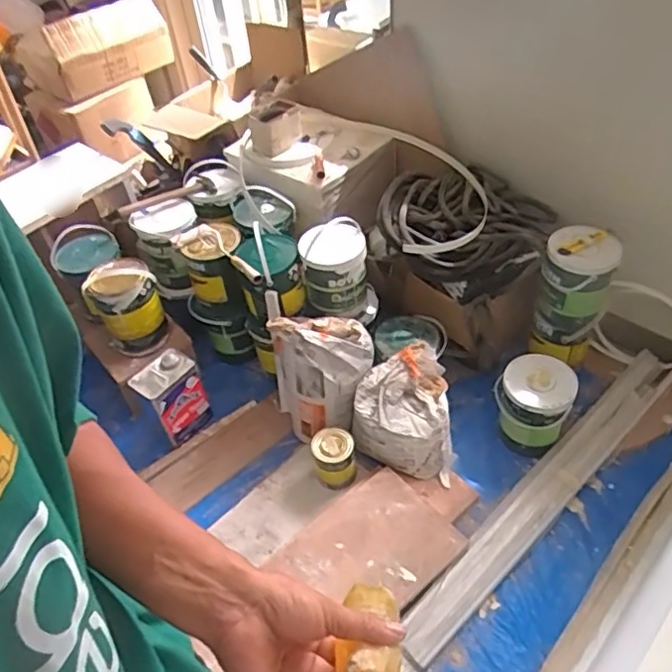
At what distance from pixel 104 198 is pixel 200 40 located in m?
0.992

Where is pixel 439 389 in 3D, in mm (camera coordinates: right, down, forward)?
(266, 136, 1602)

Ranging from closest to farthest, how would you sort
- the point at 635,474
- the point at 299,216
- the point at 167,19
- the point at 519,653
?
the point at 519,653 < the point at 635,474 < the point at 299,216 < the point at 167,19

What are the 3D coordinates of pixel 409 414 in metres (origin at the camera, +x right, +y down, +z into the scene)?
(0.184, 0.196, 1.550)

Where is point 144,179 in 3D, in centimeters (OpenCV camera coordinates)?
(-70.2, -57.2, 228.0)

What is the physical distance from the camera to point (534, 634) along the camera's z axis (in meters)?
1.374

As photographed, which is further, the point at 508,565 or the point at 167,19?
the point at 167,19

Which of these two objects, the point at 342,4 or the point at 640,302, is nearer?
the point at 640,302

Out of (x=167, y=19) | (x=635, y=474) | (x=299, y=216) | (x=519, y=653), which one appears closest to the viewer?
(x=519, y=653)

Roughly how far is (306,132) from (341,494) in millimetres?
1079

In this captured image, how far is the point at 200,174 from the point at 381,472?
106.2 cm

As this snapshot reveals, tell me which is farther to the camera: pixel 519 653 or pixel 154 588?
pixel 519 653

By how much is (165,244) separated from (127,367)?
0.361 meters

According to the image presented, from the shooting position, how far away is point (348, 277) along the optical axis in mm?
1598

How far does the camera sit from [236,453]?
5.742 ft

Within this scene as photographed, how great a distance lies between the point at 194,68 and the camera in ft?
7.847

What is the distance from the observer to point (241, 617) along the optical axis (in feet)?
1.390

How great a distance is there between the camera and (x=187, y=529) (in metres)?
0.440

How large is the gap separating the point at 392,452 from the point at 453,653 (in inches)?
18.14

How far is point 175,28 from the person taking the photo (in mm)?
2314

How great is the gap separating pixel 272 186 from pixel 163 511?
1411 mm

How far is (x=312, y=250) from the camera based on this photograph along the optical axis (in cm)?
175.5

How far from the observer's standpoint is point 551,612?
1397mm
